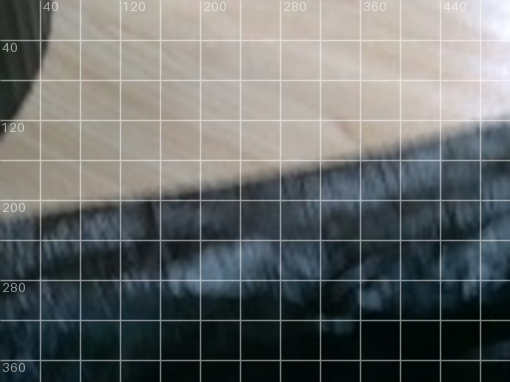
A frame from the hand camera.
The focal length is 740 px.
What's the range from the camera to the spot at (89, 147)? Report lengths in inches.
8.0
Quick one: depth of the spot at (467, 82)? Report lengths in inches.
8.8
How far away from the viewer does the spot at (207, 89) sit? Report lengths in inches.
8.5
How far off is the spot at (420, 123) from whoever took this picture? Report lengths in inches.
8.4
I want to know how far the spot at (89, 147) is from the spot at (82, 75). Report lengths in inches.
1.0
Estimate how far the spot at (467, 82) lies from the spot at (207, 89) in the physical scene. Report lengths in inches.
3.0
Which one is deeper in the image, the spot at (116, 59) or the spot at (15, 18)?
spot at (116, 59)
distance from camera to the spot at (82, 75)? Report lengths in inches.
8.5
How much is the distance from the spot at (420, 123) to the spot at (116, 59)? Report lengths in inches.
3.6
